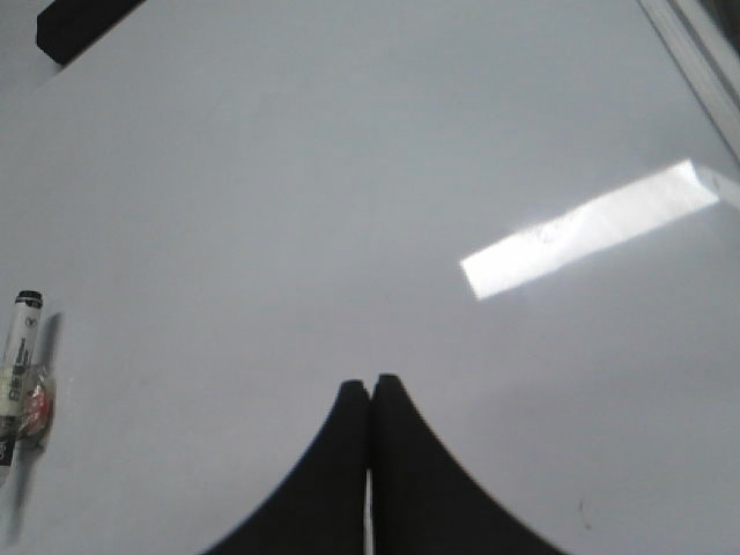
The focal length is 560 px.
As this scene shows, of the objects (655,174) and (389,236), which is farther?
(389,236)

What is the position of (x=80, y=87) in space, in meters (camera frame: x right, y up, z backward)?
(-0.252, 0.153, -0.490)

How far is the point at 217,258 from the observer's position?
1.127 ft

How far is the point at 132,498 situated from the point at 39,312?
152 millimetres

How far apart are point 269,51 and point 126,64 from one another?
15.4 cm

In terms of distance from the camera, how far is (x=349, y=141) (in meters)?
0.33

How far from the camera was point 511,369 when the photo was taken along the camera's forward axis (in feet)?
0.79

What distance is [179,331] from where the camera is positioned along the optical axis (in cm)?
33.6

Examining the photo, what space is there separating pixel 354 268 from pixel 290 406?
7.6cm

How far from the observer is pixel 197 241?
35.7 centimetres

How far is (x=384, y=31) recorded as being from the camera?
35.1 cm

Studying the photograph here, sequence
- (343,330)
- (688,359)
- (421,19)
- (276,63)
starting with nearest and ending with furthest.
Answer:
(688,359), (343,330), (421,19), (276,63)

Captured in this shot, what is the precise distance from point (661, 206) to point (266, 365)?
202 mm

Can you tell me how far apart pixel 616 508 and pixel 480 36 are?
242 mm

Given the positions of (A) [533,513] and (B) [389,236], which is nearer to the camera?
(A) [533,513]

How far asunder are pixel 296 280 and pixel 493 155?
123 millimetres

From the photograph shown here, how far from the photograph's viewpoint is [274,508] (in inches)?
2.80

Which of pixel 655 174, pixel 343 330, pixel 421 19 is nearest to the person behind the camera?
pixel 655 174

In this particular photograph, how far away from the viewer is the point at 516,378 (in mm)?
239

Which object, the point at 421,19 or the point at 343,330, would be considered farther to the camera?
the point at 421,19

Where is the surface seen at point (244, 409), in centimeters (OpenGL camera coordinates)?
(-6.7, -7.5, -29.4)

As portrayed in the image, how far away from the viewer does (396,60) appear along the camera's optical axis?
13.29 inches

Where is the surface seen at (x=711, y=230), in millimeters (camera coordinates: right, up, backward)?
(134, 14, -228)
